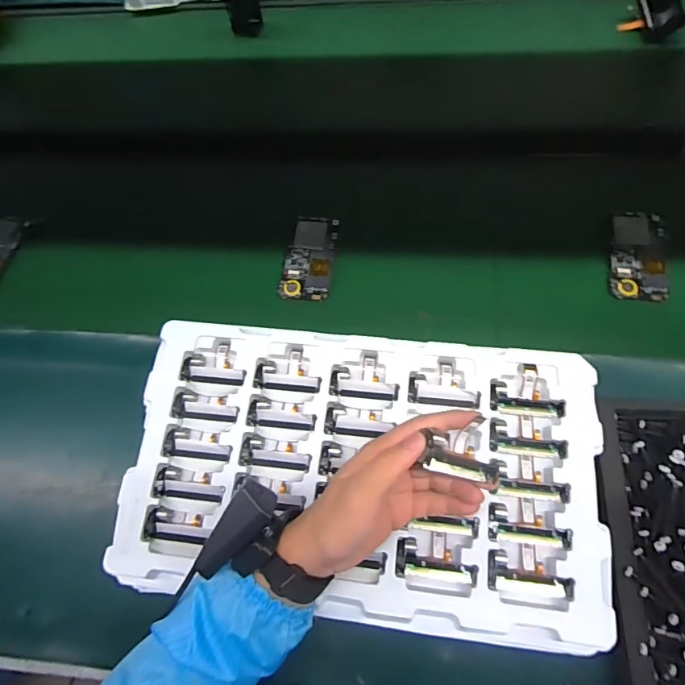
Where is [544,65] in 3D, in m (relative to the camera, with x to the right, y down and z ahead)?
(0.311, -0.427, 0.700)

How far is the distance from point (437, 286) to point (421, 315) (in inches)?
1.92

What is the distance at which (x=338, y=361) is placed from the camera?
0.454 meters

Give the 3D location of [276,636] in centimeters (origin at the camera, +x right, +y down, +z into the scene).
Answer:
(-4.9, 21.5, 33.2)

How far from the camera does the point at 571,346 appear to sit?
533 mm

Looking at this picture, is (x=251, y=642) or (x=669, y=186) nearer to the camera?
(x=251, y=642)

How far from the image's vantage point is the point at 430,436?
12.88 inches

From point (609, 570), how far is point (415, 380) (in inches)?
8.91

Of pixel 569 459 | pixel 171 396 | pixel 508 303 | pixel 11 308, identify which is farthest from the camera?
pixel 11 308

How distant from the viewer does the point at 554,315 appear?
1.794 ft

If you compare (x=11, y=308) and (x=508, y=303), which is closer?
(x=508, y=303)

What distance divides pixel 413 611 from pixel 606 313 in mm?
398

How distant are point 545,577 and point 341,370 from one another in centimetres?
25.3

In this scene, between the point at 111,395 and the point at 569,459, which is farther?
the point at 111,395

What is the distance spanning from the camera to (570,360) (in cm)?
43.1

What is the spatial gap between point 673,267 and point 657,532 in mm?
315

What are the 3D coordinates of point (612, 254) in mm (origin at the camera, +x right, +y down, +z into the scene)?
(336, -110, 564)

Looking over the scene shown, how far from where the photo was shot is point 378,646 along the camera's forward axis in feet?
1.405

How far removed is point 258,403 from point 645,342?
0.439 m

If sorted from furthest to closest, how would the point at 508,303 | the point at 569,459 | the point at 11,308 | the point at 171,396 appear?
1. the point at 11,308
2. the point at 508,303
3. the point at 171,396
4. the point at 569,459

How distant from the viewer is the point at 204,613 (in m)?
0.337

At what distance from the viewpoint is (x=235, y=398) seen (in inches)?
17.62

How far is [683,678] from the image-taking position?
0.387m
